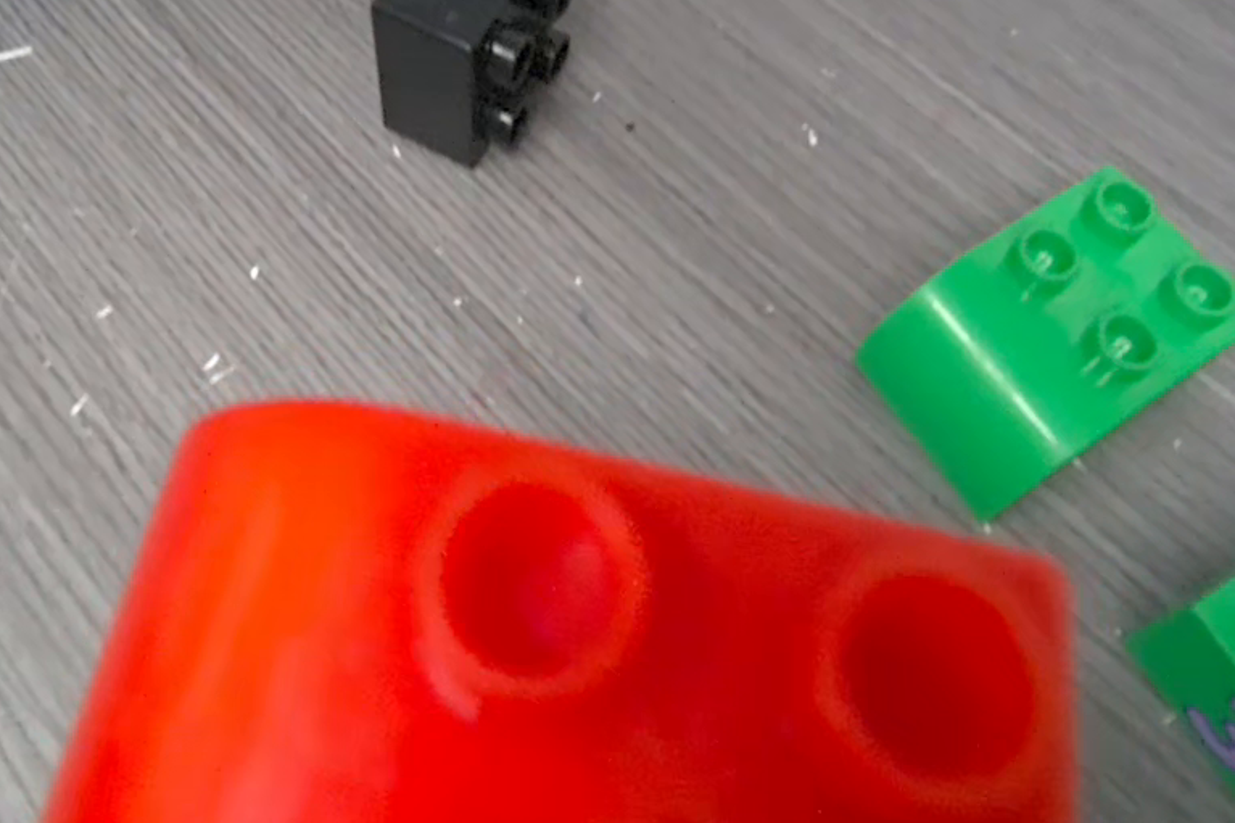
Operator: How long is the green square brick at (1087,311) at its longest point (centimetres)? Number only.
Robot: 5.0
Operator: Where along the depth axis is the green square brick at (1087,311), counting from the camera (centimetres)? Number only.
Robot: 16.1
